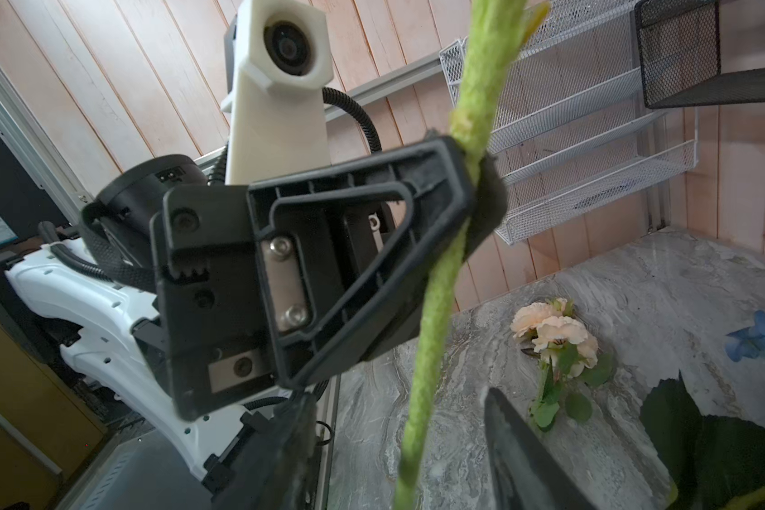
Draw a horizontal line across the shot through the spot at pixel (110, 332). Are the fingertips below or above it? Below
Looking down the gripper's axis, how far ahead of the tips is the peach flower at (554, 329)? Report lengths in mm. 249
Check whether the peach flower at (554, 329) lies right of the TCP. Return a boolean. True
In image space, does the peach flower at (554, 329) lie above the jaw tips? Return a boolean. True
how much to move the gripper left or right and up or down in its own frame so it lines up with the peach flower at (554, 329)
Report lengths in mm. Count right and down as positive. (217, 208)
